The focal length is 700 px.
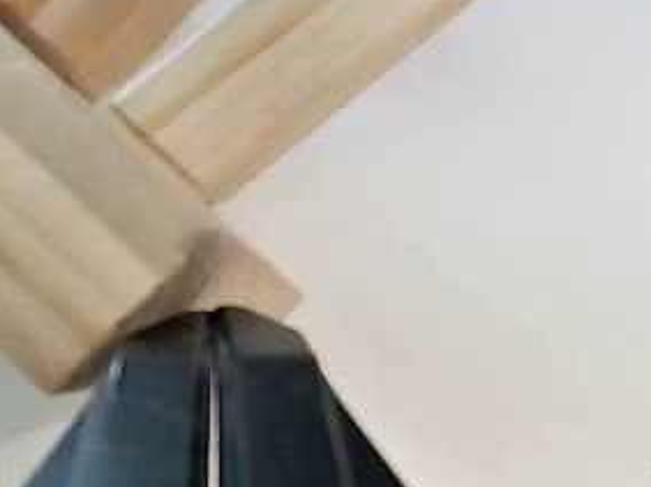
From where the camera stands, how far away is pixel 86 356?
8.2 cm

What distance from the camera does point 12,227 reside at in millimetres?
82

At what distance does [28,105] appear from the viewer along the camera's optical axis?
8.4cm

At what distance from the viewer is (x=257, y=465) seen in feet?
0.205

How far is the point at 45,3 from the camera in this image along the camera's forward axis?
9.1 cm

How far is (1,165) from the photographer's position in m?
0.083

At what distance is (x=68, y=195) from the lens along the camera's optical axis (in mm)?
83

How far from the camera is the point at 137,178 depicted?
0.084m

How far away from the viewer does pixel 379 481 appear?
0.213 feet

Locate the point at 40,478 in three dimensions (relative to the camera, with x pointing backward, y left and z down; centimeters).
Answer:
(-6.0, 2.6, 2.2)
